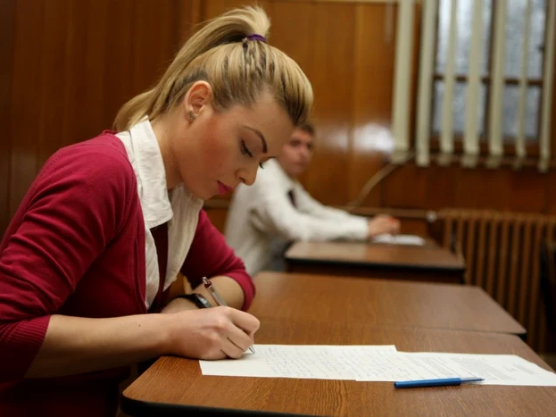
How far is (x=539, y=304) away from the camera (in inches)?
174

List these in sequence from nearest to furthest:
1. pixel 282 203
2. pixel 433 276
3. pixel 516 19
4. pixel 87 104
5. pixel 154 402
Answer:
pixel 154 402
pixel 87 104
pixel 433 276
pixel 282 203
pixel 516 19

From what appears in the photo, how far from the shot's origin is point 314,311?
1589 millimetres

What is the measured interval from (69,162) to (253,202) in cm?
225

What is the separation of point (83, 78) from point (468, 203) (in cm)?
321

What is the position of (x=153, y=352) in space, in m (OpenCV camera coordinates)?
(-0.18, 0.21, 1.03)

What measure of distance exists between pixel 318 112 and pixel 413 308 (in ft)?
9.73

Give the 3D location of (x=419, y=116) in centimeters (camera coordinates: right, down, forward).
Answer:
(89, -58, 445)

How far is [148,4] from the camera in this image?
2.23 metres

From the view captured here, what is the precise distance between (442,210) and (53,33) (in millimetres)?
3236

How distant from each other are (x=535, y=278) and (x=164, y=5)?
122 inches

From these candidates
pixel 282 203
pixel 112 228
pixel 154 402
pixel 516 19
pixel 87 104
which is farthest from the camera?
pixel 516 19

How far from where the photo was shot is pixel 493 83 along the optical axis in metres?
4.41

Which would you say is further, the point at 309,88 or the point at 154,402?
the point at 309,88

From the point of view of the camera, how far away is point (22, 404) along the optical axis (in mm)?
1080

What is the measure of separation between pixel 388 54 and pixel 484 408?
12.6ft

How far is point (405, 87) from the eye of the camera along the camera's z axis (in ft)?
14.6

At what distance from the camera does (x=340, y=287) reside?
1947 millimetres

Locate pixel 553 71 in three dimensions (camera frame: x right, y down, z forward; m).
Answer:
(1.72, -0.85, 4.42)

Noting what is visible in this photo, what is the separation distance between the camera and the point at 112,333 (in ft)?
3.30

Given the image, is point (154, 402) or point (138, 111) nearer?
point (154, 402)

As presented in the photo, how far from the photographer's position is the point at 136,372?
1.33m

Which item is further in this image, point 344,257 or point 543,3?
point 543,3
